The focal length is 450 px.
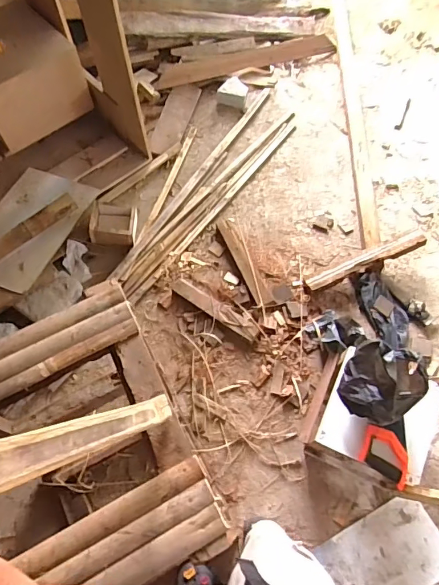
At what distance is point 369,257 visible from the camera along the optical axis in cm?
156.2

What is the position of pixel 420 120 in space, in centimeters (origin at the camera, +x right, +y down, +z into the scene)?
(88.9, -76.3, 197.5)

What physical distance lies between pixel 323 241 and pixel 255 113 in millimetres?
691

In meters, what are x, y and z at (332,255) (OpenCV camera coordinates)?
(0.420, -0.139, 1.656)

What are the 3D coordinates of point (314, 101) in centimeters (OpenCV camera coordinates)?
(42.7, -86.0, 200.8)

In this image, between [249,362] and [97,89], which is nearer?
[249,362]

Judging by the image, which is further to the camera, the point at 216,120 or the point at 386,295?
the point at 216,120

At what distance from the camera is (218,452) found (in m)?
1.362

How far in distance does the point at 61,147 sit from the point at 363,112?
51.63 inches

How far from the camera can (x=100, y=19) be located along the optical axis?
144.5 centimetres

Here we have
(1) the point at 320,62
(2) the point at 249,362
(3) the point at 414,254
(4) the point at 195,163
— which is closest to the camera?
(2) the point at 249,362

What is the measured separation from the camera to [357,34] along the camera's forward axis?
87.29 inches

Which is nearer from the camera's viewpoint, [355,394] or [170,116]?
[355,394]

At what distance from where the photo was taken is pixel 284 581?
0.714 metres

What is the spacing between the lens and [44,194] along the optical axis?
1.722 meters

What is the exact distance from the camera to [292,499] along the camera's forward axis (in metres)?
1.311

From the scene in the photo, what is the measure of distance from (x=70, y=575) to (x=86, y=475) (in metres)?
0.763

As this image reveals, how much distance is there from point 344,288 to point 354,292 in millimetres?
39

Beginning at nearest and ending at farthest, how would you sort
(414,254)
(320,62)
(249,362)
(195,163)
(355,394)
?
(355,394) < (249,362) < (414,254) < (195,163) < (320,62)

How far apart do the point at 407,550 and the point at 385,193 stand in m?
1.261

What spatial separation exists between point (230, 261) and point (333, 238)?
16.04 inches

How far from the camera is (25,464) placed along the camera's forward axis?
321 millimetres

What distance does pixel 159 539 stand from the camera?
0.593 meters
